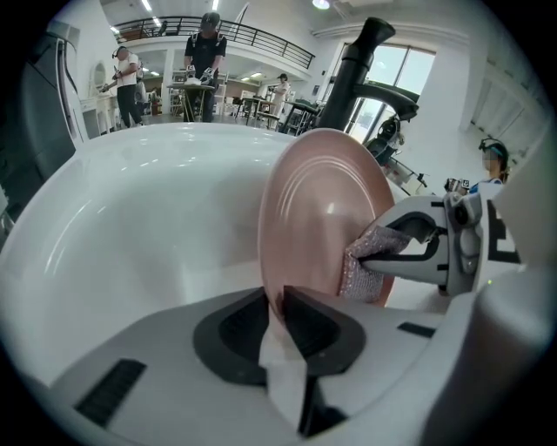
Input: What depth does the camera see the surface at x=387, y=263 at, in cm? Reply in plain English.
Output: The surface at x=387, y=263 lies at roughly 11 centimeters from the camera.
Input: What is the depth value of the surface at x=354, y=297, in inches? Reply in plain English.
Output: From the lens, the surface at x=354, y=297 is about 5 inches away.
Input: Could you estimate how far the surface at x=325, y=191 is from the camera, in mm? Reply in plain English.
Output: The surface at x=325, y=191 lies at roughly 145 millimeters from the camera.
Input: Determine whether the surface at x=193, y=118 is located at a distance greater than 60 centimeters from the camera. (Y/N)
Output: Y
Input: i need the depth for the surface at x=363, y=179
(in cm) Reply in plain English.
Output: The distance between the lens and the surface at x=363, y=179 is 16 centimeters.
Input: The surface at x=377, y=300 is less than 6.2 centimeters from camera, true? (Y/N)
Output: N
